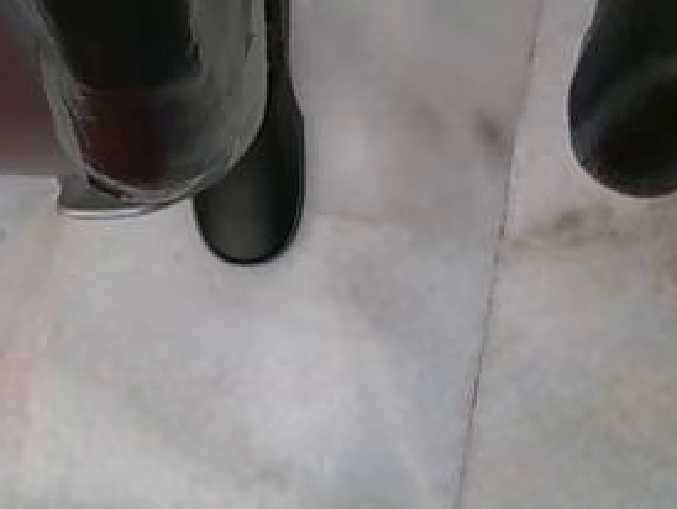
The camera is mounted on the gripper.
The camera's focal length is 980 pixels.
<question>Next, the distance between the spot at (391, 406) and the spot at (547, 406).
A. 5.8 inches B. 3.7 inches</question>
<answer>B.</answer>
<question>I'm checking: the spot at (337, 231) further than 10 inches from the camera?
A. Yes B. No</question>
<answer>A.</answer>
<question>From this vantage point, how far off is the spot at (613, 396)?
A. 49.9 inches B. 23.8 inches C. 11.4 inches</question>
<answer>B.</answer>
